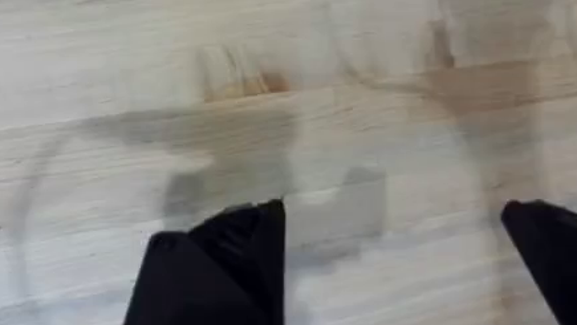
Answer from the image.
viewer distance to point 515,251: 18.8 in
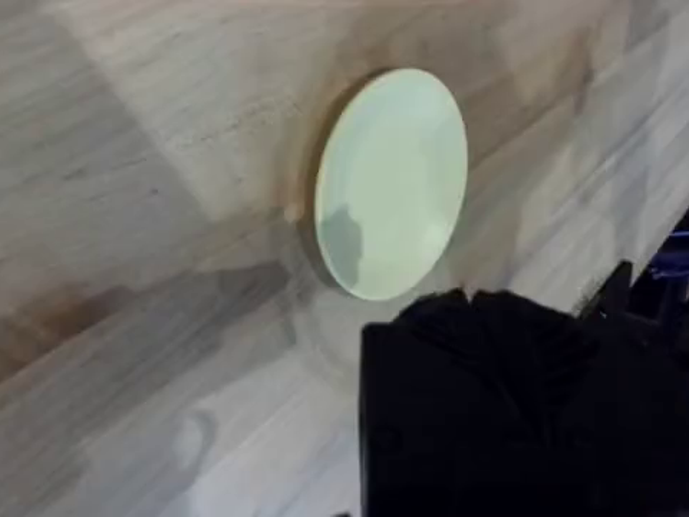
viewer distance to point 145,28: 6.5 in
